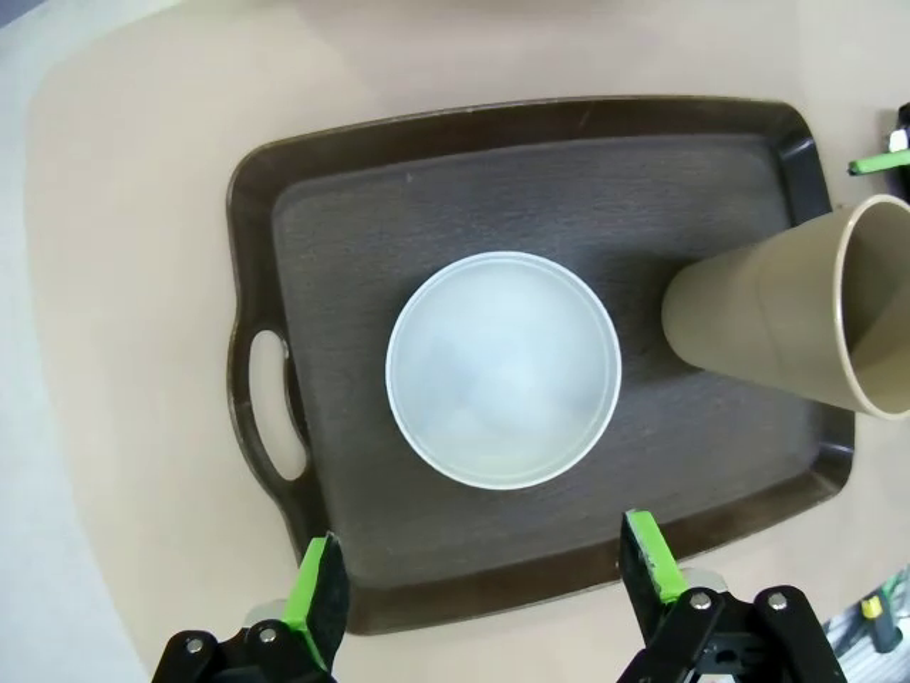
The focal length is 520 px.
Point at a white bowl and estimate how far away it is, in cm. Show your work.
Location: (504, 369)
Opposite edges: (386, 371), (620, 371)
Apparent size = 620 - 386 = 234 px
Real size ≈ 12.3 cm
Distance = focal length × real size / apparent size = 520 × 12.3 / 234 = 27.3 cm
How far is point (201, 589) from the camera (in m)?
0.272
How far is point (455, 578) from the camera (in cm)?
29.3
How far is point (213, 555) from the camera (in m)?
0.270
